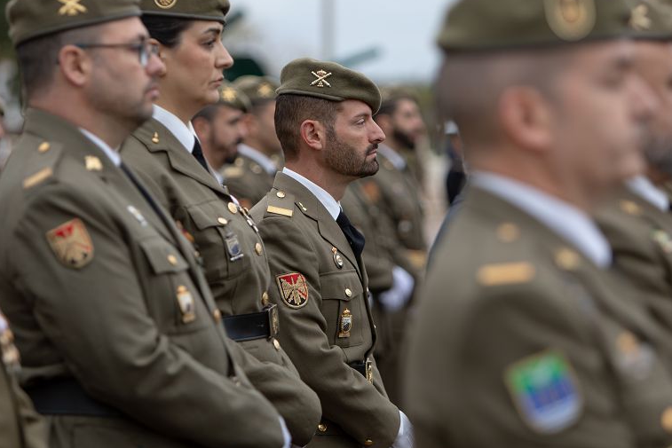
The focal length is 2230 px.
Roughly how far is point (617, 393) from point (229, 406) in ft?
8.78

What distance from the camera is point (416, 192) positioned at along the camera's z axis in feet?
69.6

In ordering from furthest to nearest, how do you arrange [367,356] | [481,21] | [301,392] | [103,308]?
[367,356] → [301,392] → [103,308] → [481,21]

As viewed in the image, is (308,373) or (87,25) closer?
(87,25)

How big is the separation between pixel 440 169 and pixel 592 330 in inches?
2971

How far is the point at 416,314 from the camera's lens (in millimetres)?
4980

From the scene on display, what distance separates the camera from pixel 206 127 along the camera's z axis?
56.0 ft

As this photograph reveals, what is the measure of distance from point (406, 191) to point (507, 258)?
619 inches

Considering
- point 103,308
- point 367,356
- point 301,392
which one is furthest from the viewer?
point 367,356

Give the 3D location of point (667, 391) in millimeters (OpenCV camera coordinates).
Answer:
(688, 349, 4646)

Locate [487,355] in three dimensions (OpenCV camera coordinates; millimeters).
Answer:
(294, 254, 4321)

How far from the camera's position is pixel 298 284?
948 centimetres

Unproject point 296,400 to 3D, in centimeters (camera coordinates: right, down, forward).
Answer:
(-15, 67, 846)

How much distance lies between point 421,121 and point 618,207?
15.3m

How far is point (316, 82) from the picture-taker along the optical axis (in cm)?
1056

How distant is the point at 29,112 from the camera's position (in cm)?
760

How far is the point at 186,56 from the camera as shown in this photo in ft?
30.2

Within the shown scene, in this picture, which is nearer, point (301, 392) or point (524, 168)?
point (524, 168)

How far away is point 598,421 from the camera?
4312 mm

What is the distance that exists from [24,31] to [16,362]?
5.16 feet

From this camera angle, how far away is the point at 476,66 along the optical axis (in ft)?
15.7

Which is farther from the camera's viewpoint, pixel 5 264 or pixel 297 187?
pixel 297 187

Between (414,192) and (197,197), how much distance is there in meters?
12.2
